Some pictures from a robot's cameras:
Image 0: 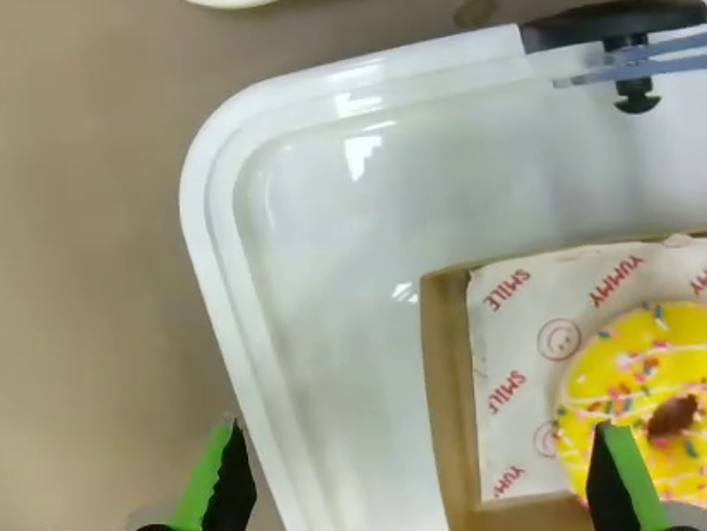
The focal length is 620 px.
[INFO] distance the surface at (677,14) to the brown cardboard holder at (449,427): 17.0 cm
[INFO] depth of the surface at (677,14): 14.0 cm
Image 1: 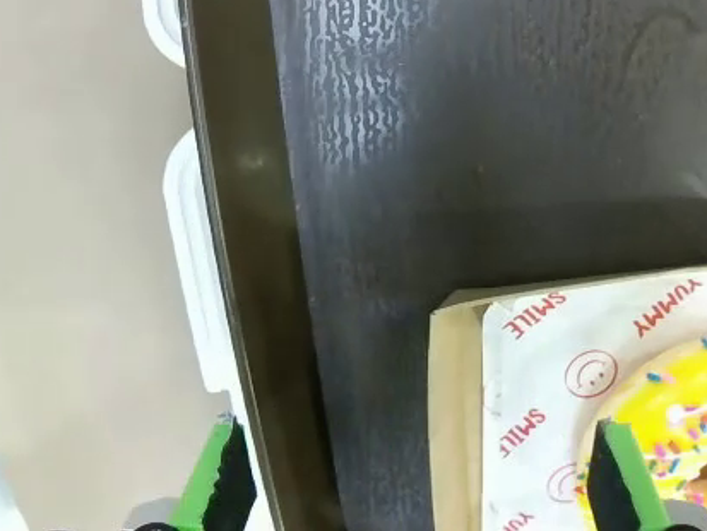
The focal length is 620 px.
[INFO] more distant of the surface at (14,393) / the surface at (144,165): The surface at (14,393)
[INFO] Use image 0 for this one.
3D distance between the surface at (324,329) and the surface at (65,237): 11.8 cm
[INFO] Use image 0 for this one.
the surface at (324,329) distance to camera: 24.3 cm
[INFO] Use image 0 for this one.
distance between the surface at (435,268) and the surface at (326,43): 9.3 cm
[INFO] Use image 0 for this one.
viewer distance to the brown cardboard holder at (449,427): 23.8 cm
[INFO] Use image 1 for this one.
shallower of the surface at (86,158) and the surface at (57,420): The surface at (86,158)
